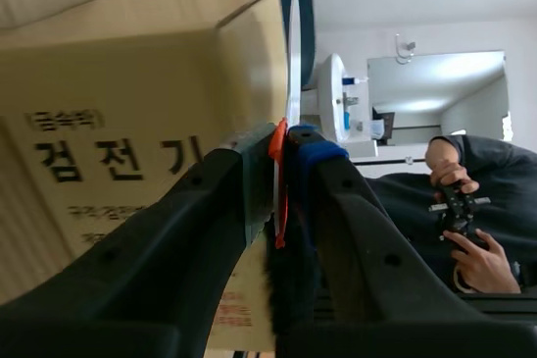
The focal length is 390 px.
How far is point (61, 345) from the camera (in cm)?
4.0
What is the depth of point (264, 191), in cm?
10.9
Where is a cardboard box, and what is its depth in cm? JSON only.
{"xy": [122, 87], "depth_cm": 13.9}
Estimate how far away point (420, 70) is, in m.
2.760
